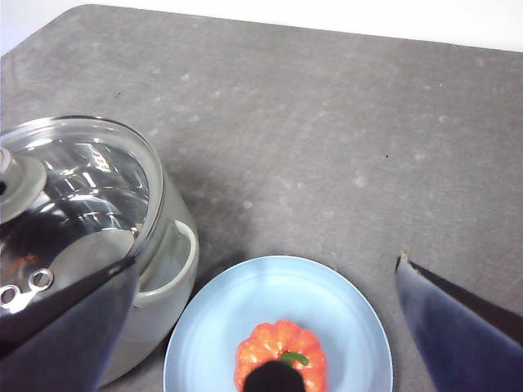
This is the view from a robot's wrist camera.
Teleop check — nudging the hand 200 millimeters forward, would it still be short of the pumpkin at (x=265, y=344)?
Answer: no
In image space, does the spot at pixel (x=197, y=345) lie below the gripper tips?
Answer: yes
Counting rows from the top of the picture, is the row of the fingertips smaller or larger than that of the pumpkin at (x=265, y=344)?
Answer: smaller
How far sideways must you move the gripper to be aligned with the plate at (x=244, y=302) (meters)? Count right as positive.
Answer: -0.024
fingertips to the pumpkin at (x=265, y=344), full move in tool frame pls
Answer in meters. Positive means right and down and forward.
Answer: -0.002, 0.150, 0.121
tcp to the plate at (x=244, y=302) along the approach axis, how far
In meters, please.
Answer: 0.201
